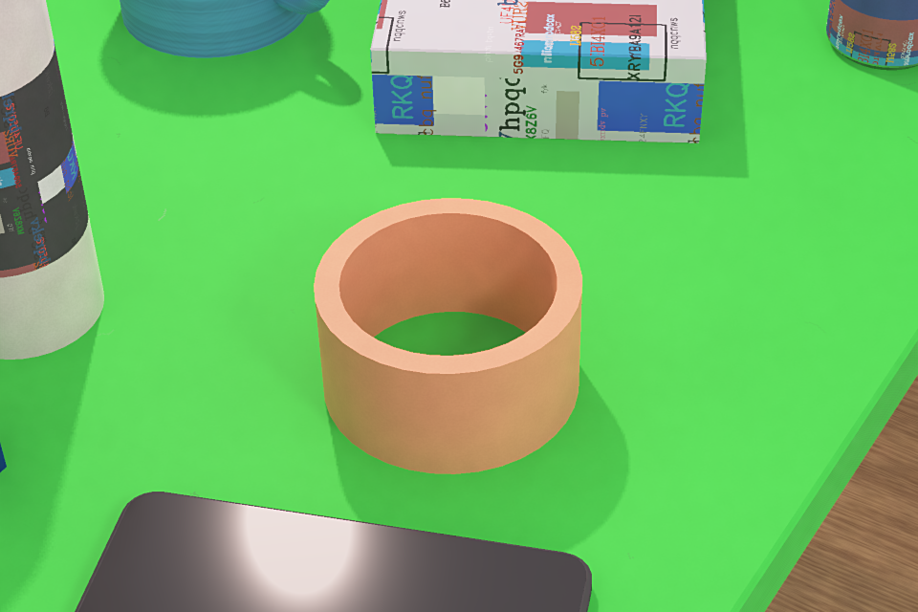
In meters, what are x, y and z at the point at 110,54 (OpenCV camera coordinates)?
(-0.160, -0.115, 0.822)

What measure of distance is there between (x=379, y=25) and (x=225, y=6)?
86 mm

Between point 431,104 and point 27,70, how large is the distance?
0.207 m

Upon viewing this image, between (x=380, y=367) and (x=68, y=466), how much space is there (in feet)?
0.395

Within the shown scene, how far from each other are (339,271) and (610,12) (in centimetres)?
20.1

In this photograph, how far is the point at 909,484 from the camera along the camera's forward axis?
1784 mm

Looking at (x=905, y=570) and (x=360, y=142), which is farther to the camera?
(x=905, y=570)

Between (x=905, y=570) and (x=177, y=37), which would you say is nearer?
(x=177, y=37)

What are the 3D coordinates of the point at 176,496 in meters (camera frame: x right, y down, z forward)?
(-0.095, 0.064, 0.605)

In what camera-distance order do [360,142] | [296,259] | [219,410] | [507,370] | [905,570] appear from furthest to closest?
[905,570], [360,142], [296,259], [219,410], [507,370]

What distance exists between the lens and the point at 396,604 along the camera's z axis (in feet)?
1.867

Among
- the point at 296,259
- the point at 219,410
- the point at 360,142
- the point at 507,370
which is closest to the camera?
the point at 507,370

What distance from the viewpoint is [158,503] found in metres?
0.603

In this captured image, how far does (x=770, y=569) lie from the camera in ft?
1.950

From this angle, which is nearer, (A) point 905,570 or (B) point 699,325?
(B) point 699,325

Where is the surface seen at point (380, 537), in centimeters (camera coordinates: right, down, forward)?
(-2.6, 7.6, 59.0)

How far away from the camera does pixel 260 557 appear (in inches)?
23.03

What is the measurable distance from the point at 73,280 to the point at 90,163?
0.365ft

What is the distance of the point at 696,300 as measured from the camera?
2.255 feet

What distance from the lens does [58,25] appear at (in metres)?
0.842

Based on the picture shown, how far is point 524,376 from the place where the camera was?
60.1 centimetres

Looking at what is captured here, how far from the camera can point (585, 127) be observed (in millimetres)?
761

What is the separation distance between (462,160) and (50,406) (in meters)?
0.208
